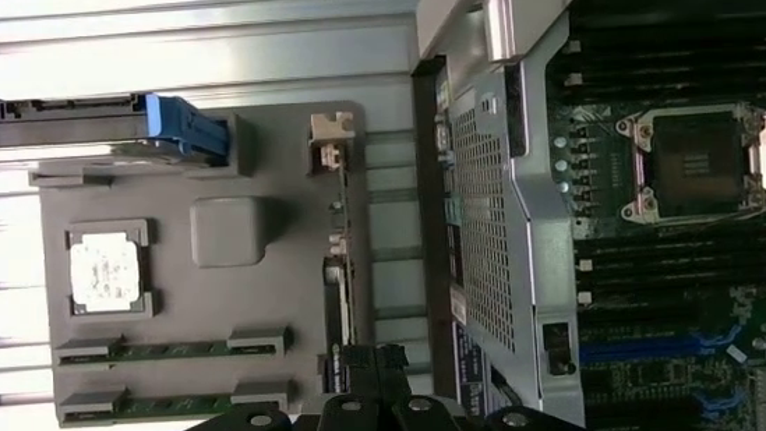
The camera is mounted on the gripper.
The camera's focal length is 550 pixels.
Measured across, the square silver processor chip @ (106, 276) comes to 4.5 centimeters.
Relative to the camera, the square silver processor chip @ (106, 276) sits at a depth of 35.1 centimeters.
